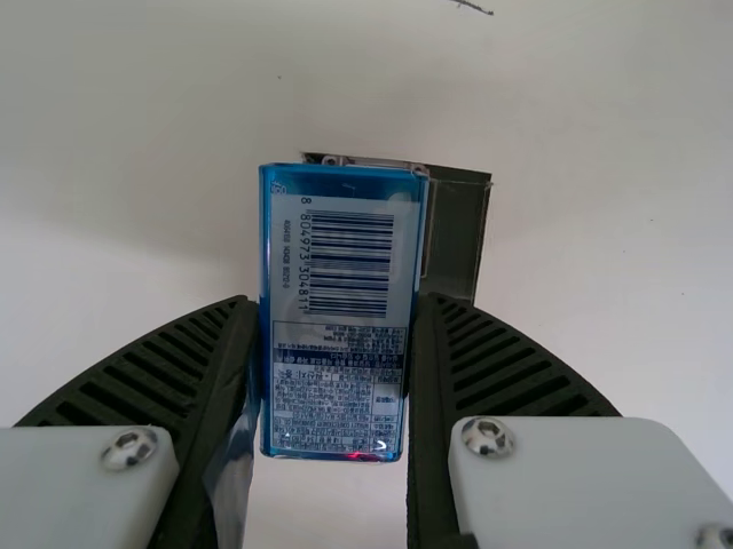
The side of the image the blue box near <343, 316> must move toward to reach the scanner is the right.
toward the scanner, the camera-relative depth direction for the blue box near <343, 316>: farther
